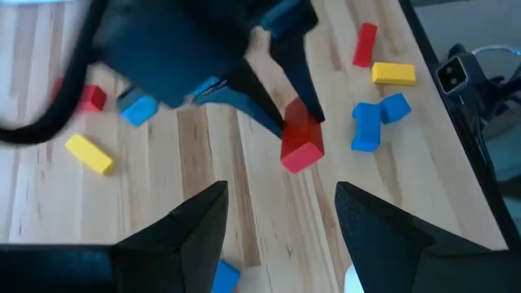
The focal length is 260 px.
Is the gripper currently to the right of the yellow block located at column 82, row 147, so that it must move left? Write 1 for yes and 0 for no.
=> 1
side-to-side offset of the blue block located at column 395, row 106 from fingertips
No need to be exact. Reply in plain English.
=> Lining my fingers up with the blue block located at column 395, row 106 takes a sideways move of 0.18 m to the right.
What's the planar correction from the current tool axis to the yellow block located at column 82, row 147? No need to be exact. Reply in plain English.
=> To line the gripper up with the yellow block located at column 82, row 147 in its own frame, it should move 0.26 m to the left and 0.07 m down.
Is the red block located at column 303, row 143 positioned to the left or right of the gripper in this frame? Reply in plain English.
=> Horizontally, the red block located at column 303, row 143 is offset from the gripper to the right.
